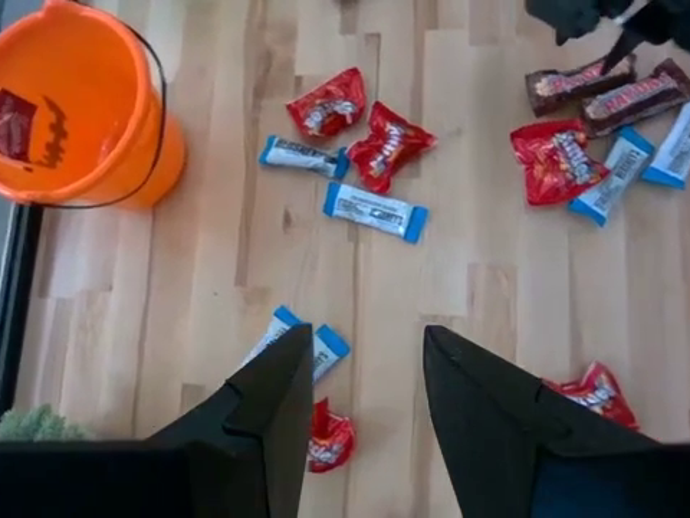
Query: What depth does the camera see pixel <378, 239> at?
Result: around 44.2 centimetres
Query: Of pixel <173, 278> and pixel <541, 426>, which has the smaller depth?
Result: pixel <541, 426>
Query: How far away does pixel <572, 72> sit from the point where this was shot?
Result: around 42.9 centimetres
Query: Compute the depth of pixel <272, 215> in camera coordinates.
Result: around 46.0 centimetres
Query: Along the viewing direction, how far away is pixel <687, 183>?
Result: around 41.5 centimetres
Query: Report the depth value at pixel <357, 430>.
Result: around 41.5 centimetres
